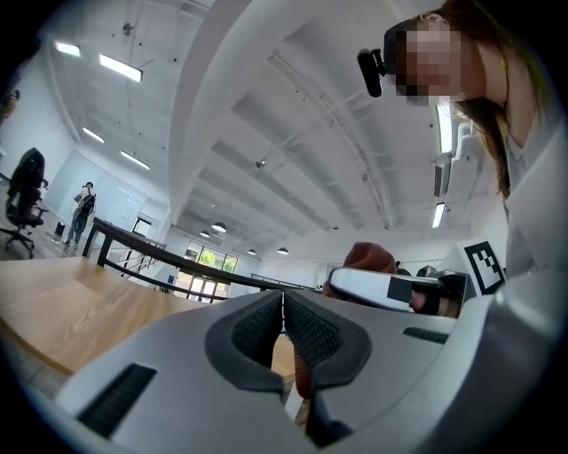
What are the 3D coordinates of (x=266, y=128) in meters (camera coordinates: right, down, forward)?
(-0.339, -2.029, 2.448)

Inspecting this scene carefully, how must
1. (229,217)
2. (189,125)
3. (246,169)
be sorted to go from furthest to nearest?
(229,217), (246,169), (189,125)

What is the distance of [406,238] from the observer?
3.82 meters

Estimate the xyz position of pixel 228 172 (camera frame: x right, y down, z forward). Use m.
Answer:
(-1.763, -1.713, 4.037)

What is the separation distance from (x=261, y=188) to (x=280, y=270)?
481.0 cm

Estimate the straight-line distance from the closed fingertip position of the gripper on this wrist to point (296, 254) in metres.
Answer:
6.85

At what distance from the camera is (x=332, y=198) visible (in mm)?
3864

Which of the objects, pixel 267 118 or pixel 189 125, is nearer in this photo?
pixel 189 125

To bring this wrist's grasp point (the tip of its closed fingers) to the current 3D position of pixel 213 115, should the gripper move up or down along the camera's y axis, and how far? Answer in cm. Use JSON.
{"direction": "up", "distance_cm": 170.0}

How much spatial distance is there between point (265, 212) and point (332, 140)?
3741 millimetres

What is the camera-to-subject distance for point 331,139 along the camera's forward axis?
231.4 centimetres

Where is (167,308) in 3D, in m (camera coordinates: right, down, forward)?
(-0.604, 0.435, 0.507)

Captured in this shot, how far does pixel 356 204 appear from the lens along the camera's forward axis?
12.777 feet

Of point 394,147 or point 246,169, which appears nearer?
point 394,147

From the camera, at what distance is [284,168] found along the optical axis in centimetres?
351.2

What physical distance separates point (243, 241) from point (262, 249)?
4.097ft

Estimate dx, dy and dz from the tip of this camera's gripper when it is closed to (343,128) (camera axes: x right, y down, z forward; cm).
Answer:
(105.7, -175.6, 183.2)

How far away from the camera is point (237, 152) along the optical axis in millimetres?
3278

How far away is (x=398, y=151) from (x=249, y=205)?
15.859 feet

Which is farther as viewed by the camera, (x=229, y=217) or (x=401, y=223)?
(x=229, y=217)

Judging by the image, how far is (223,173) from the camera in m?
4.12

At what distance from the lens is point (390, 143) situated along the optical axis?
188.9cm

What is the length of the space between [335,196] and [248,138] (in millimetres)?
2900

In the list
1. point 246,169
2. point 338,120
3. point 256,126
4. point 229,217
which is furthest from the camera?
point 229,217

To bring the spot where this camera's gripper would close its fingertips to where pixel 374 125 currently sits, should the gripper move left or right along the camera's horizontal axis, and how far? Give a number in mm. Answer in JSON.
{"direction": "right", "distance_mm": 1569}

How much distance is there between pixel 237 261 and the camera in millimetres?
7839

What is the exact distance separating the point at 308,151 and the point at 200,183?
13.724 feet
